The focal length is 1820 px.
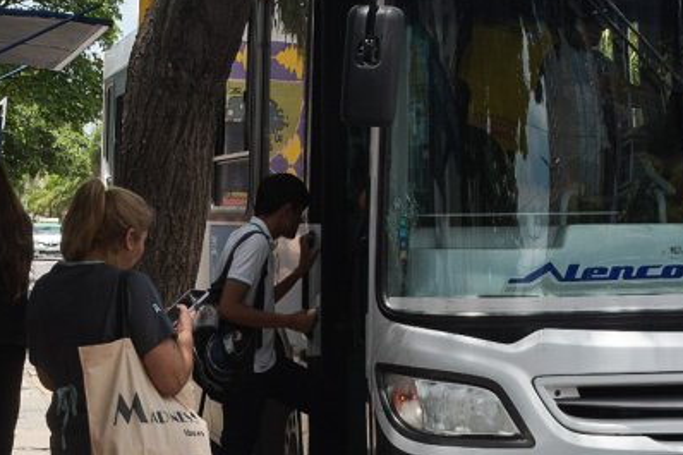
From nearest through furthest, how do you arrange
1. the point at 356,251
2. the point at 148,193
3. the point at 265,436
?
the point at 148,193, the point at 356,251, the point at 265,436

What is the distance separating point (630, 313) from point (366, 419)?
121 cm

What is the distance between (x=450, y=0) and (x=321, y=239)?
1.78 meters

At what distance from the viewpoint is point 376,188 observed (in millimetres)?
7361

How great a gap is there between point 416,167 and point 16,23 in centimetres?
359

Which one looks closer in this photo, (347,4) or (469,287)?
(469,287)

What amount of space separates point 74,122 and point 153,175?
38583 millimetres

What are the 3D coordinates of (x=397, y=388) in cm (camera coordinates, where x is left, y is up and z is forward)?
(-22, -64, 723)

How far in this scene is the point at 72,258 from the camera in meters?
5.30

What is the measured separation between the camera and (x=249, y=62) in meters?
10.0

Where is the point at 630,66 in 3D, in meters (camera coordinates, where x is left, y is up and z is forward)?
(-1.17, 0.65, 7.40)

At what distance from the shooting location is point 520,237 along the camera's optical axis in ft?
23.8

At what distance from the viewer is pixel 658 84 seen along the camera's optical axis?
742cm

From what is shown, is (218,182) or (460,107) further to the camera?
(218,182)

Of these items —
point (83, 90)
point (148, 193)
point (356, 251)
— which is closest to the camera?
point (148, 193)

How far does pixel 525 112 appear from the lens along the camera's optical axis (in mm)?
7293

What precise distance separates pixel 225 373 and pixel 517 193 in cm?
151

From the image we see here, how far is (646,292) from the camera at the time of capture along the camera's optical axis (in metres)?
7.29

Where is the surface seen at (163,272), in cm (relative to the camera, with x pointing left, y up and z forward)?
(66, -17, 678)

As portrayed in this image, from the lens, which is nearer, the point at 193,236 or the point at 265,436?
the point at 193,236

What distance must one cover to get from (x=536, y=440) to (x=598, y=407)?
12.2 inches

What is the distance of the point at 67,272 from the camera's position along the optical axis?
5238mm

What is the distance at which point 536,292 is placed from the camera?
7183mm
